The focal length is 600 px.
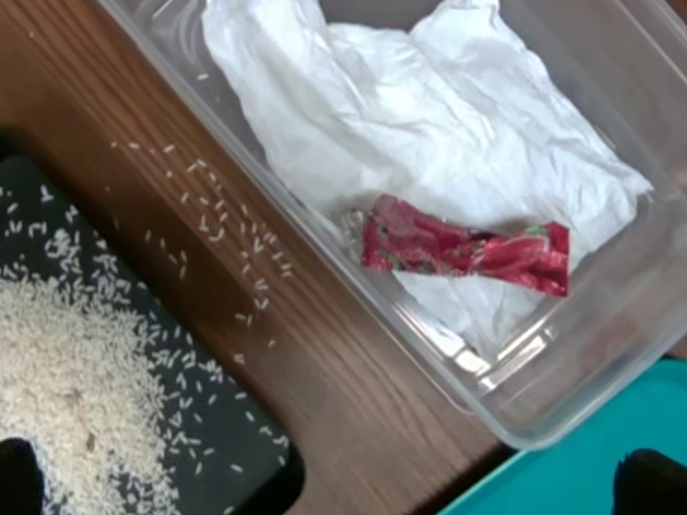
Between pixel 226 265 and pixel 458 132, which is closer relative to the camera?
pixel 458 132

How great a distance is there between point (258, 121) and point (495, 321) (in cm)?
18.0

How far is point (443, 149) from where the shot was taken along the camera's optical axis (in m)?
0.34

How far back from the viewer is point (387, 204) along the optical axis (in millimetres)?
331

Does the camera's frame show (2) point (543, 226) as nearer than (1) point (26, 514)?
No

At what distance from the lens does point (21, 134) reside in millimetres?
357

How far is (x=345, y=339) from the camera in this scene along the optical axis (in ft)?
1.20

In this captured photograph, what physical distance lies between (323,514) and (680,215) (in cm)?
28.1

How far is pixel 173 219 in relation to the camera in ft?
1.19

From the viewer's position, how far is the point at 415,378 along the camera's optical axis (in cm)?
36.9

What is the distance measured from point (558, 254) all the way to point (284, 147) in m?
0.17

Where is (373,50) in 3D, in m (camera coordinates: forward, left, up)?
(0.346, -0.017, 0.118)

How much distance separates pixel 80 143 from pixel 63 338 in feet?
0.38

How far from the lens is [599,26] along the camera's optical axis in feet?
1.05

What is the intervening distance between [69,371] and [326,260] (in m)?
0.17

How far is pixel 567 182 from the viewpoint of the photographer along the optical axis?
13.70 inches

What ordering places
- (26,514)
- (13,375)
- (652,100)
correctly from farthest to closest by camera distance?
(13,375)
(652,100)
(26,514)

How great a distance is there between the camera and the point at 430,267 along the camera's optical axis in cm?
31.1

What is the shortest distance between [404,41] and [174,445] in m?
0.27

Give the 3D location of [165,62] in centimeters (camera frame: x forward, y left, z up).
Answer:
(26.0, 7.7, 8.5)

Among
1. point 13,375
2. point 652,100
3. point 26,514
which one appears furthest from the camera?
point 13,375

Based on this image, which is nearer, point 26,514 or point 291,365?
point 26,514

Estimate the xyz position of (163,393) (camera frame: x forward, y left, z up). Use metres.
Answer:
(0.359, 0.108, -0.082)
